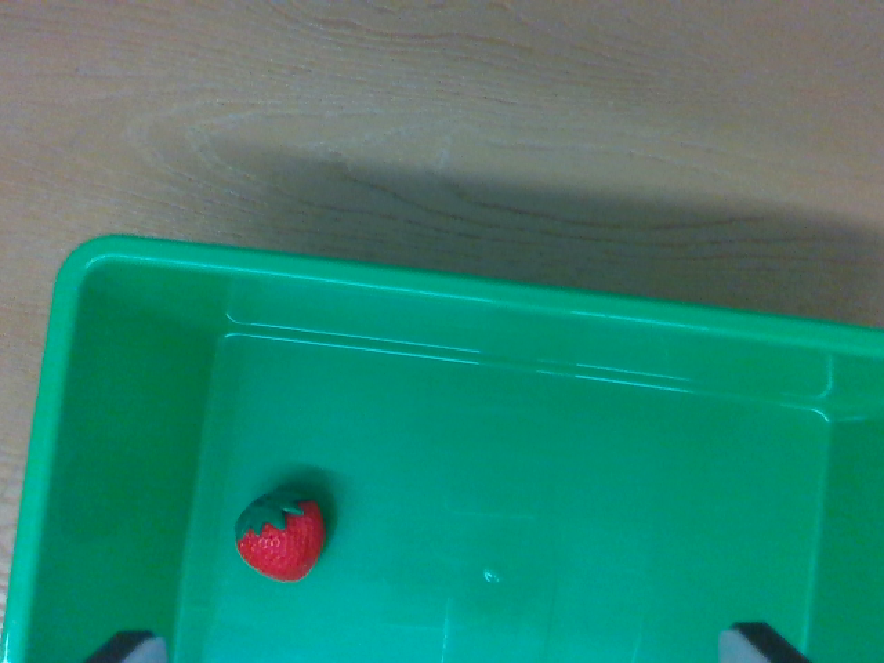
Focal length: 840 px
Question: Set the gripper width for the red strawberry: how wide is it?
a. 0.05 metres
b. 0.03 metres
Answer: a

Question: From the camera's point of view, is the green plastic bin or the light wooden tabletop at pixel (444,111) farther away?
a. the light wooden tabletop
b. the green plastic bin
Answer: a

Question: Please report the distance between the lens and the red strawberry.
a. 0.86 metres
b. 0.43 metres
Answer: b

